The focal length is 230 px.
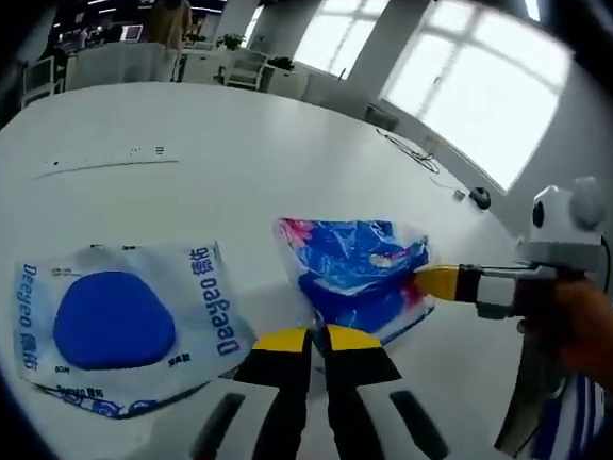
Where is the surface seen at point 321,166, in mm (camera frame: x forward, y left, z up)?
(434, -30, 126)

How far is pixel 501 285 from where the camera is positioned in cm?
10.9

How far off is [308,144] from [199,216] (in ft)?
1.156

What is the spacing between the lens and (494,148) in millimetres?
1345

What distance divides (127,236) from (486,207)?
4.718ft

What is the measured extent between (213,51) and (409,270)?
10.817ft

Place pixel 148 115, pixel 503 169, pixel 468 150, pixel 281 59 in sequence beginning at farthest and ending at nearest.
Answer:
pixel 281 59 > pixel 468 150 > pixel 503 169 > pixel 148 115

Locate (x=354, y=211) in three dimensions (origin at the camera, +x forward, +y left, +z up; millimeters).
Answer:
(357, -78, 30)

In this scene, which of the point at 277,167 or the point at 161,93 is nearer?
the point at 277,167

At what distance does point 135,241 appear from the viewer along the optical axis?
0.556 ft

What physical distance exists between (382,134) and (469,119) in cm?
124.9

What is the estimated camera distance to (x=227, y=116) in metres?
0.465

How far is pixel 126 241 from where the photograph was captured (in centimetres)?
16.5

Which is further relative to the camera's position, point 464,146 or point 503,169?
point 464,146

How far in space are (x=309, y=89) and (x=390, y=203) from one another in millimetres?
2783

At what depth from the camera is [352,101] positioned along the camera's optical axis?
2475 mm

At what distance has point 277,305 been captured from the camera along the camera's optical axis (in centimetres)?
19.0

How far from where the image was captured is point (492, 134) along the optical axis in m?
1.328

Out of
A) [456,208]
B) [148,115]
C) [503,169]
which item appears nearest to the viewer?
[148,115]

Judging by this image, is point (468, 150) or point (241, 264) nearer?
point (241, 264)

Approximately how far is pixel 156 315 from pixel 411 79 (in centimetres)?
271.6

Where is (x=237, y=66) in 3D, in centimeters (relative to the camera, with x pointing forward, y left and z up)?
(227.7, 93.5, 213.1)

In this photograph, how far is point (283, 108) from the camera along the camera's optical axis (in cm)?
70.0
